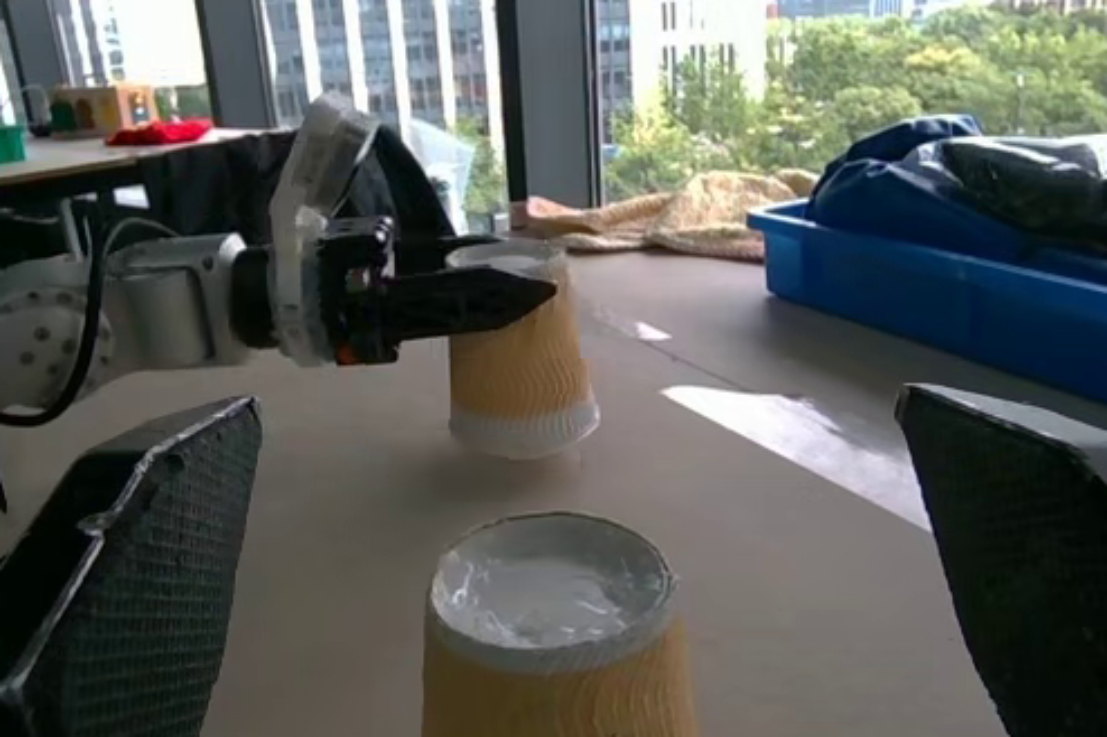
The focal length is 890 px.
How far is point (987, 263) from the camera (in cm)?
48.2
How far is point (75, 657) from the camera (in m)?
0.06
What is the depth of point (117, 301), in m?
0.38
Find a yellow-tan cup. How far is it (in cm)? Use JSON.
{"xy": [561, 726], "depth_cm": 17.1}
